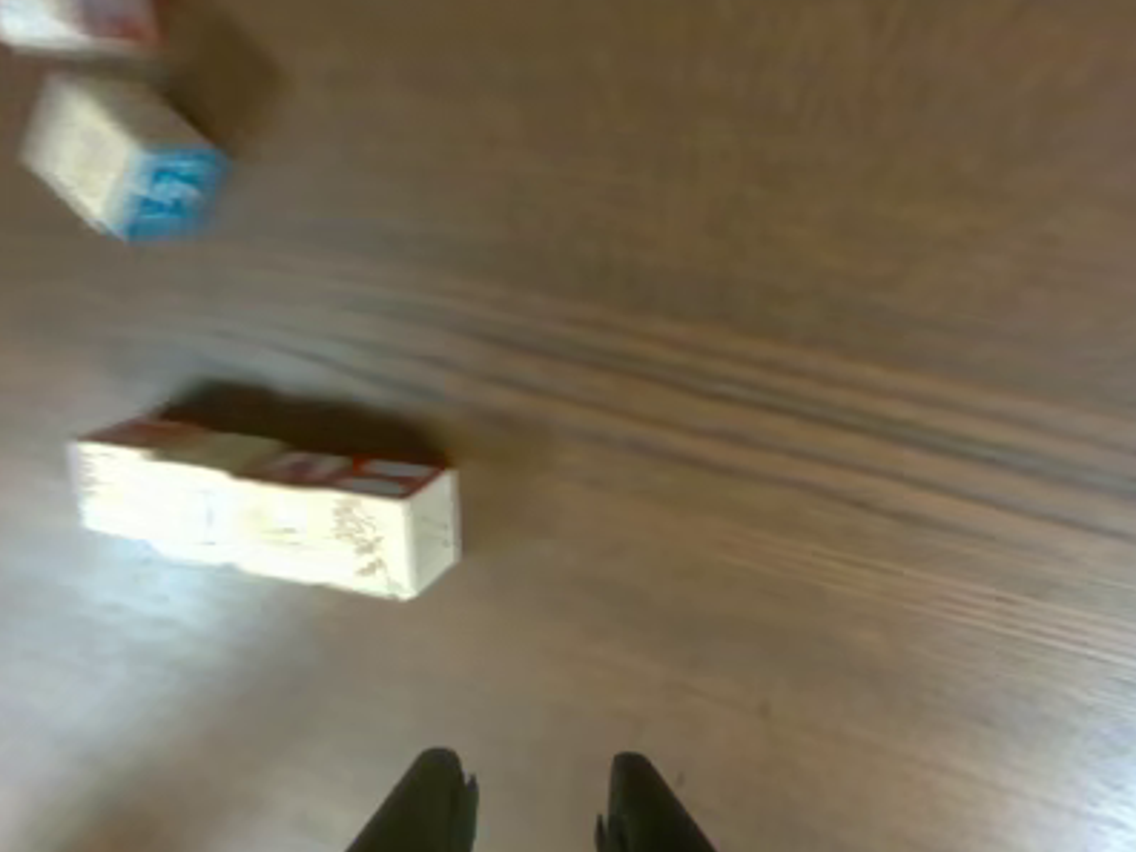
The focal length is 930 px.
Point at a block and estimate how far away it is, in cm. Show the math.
Position in the image: (119, 156)
Opposite edges: (73, 205), (165, 107)
Size in the image = √((165 - 73)² + (205 - 107)²) = 134 px
True size ≈ 3.8 cm
Depth = focal length × true size / size in the image = 930 × 3.8 / 134 = 26.4 cm
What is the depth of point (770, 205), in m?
0.217
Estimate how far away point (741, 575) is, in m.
0.249
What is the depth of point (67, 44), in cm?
25.6
